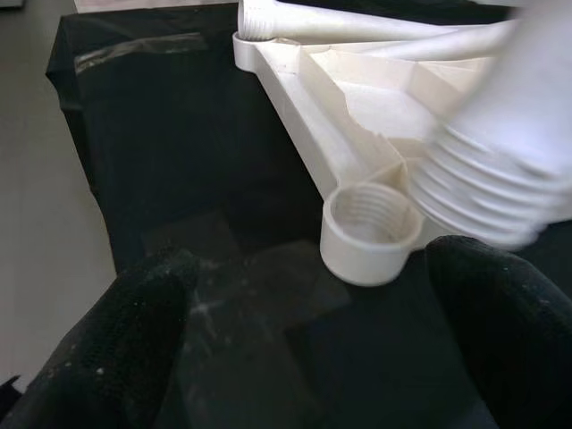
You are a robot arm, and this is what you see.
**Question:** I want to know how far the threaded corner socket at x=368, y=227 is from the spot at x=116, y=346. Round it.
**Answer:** 7 inches

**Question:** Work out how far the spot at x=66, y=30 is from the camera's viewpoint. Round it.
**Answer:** 20 inches

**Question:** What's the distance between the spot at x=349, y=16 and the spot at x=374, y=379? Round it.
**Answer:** 14 inches

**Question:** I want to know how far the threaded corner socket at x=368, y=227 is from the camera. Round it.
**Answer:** 9 inches

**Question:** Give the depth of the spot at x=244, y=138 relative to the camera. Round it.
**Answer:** 13 inches

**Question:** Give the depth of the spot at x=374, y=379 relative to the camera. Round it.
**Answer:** 7 inches

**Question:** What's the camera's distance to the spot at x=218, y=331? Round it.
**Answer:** 8 inches

